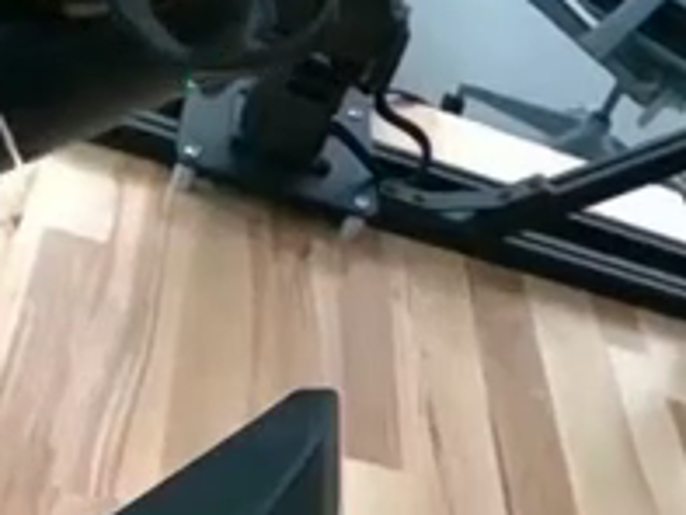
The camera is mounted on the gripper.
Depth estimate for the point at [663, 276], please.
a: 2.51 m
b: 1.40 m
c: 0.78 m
c: 0.78 m
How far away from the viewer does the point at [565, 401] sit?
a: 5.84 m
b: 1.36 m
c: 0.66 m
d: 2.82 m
c: 0.66 m
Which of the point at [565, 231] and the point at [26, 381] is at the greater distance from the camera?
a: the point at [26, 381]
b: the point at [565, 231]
b: the point at [565, 231]
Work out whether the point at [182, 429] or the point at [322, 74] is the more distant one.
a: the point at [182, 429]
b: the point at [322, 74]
b: the point at [322, 74]
